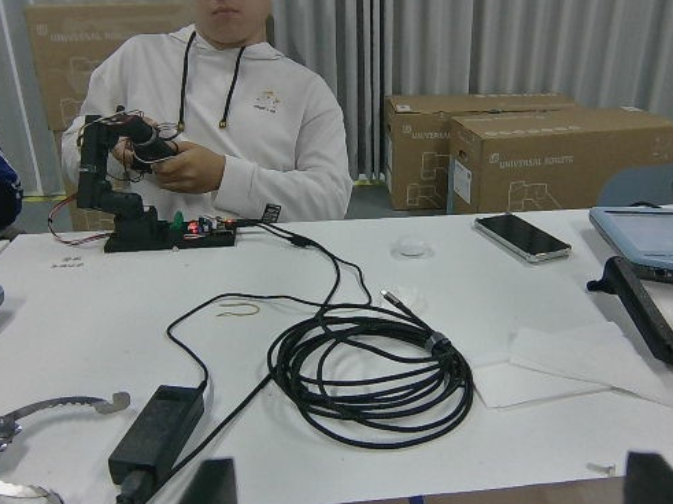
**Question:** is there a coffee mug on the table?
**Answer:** No, no mug visible

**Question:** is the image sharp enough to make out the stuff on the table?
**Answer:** Yes, mostly sharp

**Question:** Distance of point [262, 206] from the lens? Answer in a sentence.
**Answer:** From the lens, point [262, 206] is about 127cm away.

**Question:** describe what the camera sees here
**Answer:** A person in a white hoodie is handling a small black robot arm at a white table with a coiled black cable, a power adapter, a phone and some papers on it, with cardboard boxes behind.

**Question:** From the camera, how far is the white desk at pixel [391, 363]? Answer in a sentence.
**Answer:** The depth of the white desk at pixel [391, 363] is 72cm.

